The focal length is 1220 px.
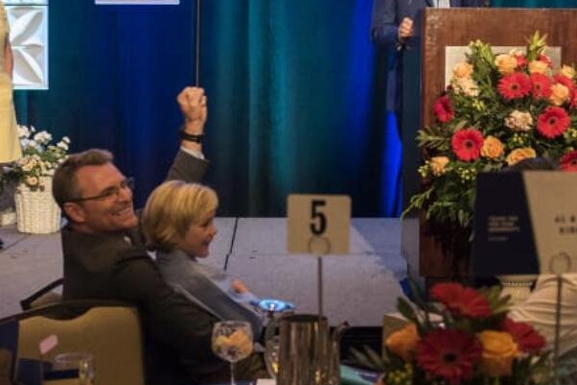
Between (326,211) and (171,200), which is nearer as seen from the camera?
(326,211)

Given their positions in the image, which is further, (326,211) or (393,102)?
(393,102)

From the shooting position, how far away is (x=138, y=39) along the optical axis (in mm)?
7963

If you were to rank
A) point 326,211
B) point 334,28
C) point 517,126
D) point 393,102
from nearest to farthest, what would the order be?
point 326,211, point 517,126, point 393,102, point 334,28

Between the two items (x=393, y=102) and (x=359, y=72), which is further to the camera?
(x=359, y=72)

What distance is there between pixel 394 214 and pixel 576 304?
5.36 metres

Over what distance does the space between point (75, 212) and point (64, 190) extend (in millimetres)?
61

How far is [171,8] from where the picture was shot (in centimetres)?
795

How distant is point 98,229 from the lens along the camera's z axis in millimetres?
3034

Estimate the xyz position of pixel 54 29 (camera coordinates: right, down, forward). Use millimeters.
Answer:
(-1517, -1057, 7949)

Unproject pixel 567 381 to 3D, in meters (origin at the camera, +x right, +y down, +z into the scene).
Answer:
(0.53, 0.35, 2.29)

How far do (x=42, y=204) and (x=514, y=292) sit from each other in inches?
145

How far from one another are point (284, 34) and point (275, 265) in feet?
8.94

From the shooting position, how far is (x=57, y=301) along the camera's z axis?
270cm

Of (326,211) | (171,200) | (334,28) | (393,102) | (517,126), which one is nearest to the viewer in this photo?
(326,211)

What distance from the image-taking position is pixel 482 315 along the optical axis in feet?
5.35

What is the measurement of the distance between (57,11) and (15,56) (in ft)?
1.29

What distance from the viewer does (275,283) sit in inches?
200

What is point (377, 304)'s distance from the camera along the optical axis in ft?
15.0

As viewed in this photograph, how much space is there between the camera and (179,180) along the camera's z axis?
3.41 m

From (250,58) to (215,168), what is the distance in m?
0.76

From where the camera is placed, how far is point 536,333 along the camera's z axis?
167 centimetres

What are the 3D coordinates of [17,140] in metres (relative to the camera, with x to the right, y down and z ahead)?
(-1.33, -0.26, 6.06)
